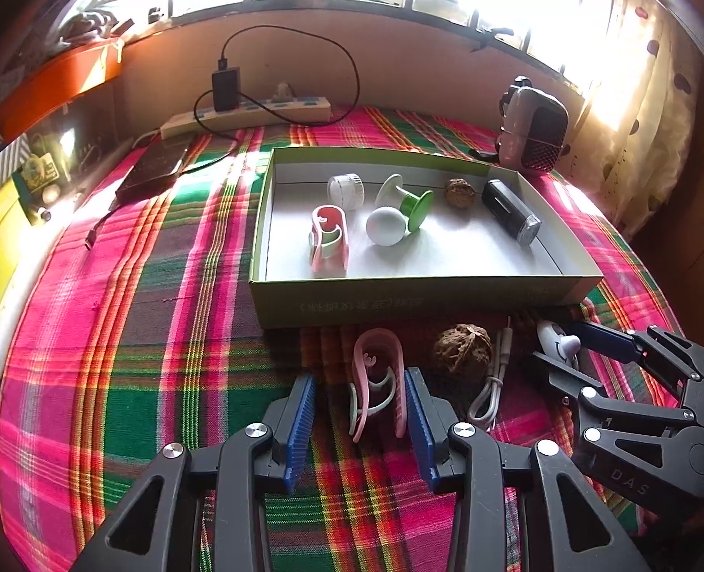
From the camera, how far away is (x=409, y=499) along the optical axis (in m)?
0.093

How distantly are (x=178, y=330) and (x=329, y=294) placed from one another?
0.089 m

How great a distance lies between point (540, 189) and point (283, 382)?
0.404 meters

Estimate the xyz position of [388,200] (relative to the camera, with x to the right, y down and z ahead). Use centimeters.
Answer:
(2.6, -6.1, 19.5)

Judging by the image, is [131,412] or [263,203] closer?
[131,412]

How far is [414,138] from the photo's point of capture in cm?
36.0

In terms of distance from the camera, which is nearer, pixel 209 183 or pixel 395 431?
pixel 395 431

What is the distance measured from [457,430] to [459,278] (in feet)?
0.246

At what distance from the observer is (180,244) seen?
178 millimetres

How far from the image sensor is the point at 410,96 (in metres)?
0.456

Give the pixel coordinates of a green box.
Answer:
(404, 304)

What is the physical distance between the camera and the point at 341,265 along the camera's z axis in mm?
164

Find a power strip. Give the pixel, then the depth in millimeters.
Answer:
(248, 116), 330 millimeters

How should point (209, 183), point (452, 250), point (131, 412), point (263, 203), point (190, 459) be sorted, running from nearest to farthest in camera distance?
point (190, 459) < point (131, 412) < point (263, 203) < point (452, 250) < point (209, 183)

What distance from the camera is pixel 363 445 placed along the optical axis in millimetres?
109

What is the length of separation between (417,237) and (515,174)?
0.154m

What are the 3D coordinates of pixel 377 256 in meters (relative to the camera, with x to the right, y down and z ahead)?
(0.016, -0.019, 0.182)

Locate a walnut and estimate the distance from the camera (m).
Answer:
(461, 350), 0.111 m

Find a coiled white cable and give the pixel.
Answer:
(489,391)

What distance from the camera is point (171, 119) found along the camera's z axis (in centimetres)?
32.3

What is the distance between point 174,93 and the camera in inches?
13.63
